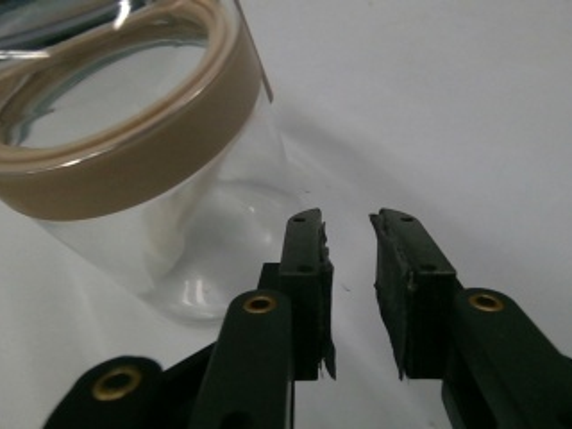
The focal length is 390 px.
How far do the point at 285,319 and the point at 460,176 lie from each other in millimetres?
133

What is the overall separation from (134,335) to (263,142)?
0.107 m

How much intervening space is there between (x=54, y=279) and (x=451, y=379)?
17.9 centimetres

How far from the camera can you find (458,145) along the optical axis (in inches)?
7.02

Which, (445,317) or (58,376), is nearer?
(445,317)

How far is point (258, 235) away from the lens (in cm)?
17.4

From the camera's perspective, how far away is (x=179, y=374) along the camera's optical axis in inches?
2.54

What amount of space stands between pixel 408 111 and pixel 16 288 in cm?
20.7

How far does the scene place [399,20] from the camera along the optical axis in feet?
0.812

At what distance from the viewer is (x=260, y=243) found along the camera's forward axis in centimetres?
17.2

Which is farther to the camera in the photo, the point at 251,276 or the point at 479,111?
the point at 479,111

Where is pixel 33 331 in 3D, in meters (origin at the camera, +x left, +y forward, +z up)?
(0.106, 0.172, -0.049)

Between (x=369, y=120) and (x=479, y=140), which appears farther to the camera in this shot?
(x=369, y=120)

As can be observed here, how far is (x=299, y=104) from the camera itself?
220 millimetres

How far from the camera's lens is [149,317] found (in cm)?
16.3

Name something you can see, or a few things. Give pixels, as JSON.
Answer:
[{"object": "jar", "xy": [118, 161]}]

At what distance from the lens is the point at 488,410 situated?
59mm

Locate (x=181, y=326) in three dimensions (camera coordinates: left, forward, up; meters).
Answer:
(0.041, 0.157, -0.044)
